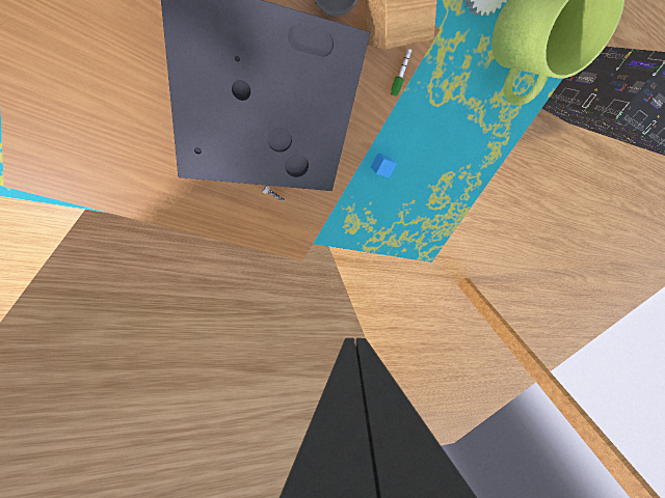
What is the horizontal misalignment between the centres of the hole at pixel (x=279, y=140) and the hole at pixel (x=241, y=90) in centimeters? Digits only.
6.4

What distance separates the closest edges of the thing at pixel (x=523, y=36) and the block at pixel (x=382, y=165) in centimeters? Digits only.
15.8

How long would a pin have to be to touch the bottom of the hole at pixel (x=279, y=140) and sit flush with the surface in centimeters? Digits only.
0.6

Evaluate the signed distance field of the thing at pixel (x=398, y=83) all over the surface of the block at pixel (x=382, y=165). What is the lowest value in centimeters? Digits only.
7.6

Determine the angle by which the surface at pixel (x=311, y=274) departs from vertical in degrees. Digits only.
0

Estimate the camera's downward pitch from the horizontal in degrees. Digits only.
48

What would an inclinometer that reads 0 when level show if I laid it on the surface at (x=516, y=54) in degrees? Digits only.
90

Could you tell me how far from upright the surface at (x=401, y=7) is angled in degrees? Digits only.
90

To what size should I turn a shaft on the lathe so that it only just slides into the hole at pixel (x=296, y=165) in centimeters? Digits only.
3.1

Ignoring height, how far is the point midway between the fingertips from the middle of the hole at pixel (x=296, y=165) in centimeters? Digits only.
7.0

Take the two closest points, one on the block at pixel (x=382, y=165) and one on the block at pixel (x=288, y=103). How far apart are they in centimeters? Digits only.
6.2

